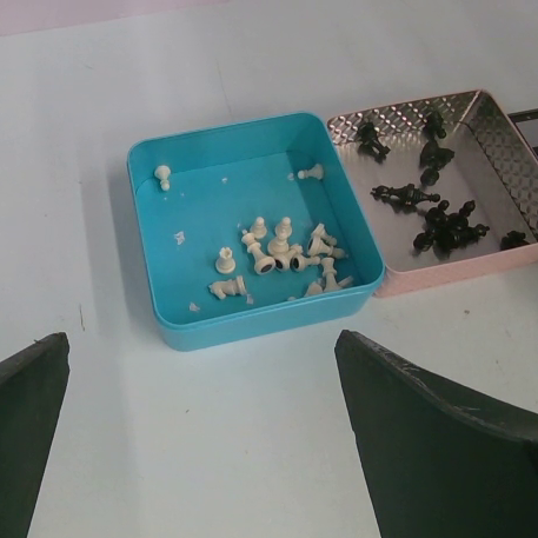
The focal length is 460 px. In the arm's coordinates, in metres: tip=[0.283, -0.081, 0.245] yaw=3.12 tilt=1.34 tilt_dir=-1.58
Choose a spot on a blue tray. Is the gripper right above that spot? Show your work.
Blue tray: at (234, 171)
Where the gripper would land: (215, 440)
Offset right in the picture: about 0.022 m
Offset up in the picture: about 0.259 m
Picture right, in the arm's axes = (cos(yaw), sin(yaw)) = (cos(3.12), sin(3.12)) = (-1.000, 0.022)
Picture up, in the arm's axes = (-sin(yaw), cos(yaw)) = (-0.022, -1.000)
Move = offset right * picture right + offset up * picture up = 0.022 * (-1.000, 0.022) + 0.259 * (-0.022, -1.000) = (-0.028, -0.259) m
Target = tip + move = (0.283, -0.081) + (-0.028, -0.259) = (0.255, -0.340) m
Distance to move = sqrt((-0.028)^2 + (-0.259)^2) = 0.261 m
Lined up (within 0.02 m)? 0.261 >= 0.02, so no
